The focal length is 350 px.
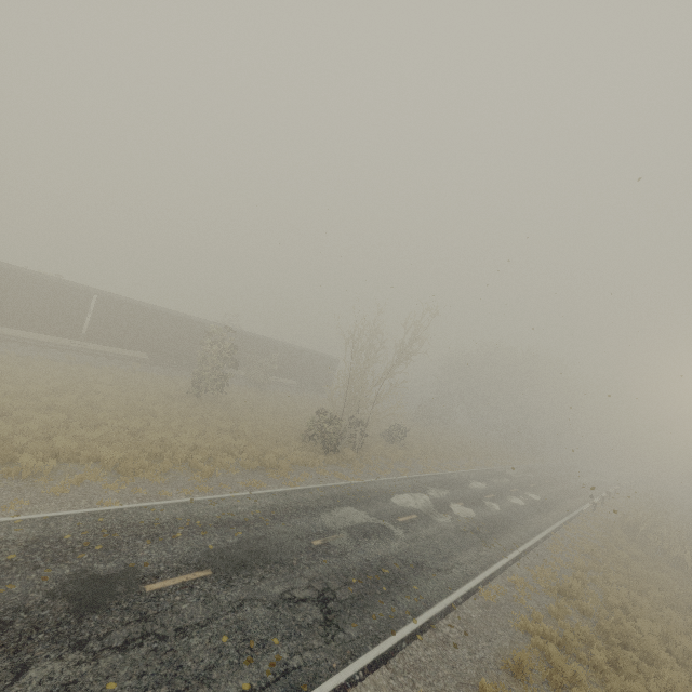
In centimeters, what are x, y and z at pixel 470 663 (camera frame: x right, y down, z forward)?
(317, 805, 877)

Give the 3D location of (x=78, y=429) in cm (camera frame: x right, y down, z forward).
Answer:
(-1097, 344, 1419)

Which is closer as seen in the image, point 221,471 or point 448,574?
point 448,574

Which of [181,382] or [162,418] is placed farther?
[181,382]

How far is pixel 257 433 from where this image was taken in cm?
2141

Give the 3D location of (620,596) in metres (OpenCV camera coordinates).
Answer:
(11.39, 10.40, 14.38)

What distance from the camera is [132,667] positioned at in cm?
602

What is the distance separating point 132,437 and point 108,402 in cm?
407

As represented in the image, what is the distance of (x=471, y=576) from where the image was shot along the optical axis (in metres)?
12.5

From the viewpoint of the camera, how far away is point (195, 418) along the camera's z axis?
826 inches

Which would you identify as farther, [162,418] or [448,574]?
[162,418]

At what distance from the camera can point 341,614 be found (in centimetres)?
873

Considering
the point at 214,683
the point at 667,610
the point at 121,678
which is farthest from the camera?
the point at 667,610

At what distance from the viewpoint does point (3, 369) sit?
61.1 ft

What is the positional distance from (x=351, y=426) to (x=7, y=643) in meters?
19.8

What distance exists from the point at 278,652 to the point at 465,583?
7558 mm

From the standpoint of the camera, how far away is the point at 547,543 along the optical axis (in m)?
18.4

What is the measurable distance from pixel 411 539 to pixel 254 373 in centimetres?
2447

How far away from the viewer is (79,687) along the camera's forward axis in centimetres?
550

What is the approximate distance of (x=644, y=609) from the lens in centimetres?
1398

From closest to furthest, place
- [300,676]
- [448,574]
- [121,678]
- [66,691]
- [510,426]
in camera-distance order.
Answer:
[66,691], [121,678], [300,676], [448,574], [510,426]
